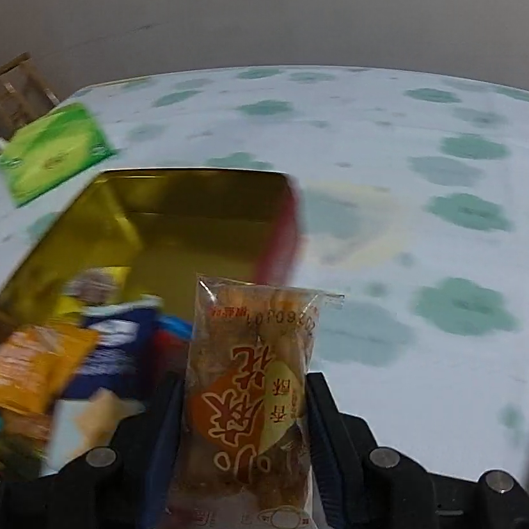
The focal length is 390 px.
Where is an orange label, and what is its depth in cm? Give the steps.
Location: (226, 410)
Edge pixels: (207, 439), (286, 365)
Apparent span = √((286 - 207)² + (439 - 365)²) = 108 px
Actual span ≈ 3.0 cm
Distance from the camera = focal length · actual span / apparent span = 390 · 3.0 / 108 = 10.8 cm
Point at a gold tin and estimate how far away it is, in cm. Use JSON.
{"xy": [183, 194], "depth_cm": 29.6}
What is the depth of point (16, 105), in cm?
141.4
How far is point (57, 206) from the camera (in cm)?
38.6
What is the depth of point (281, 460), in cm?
9.4
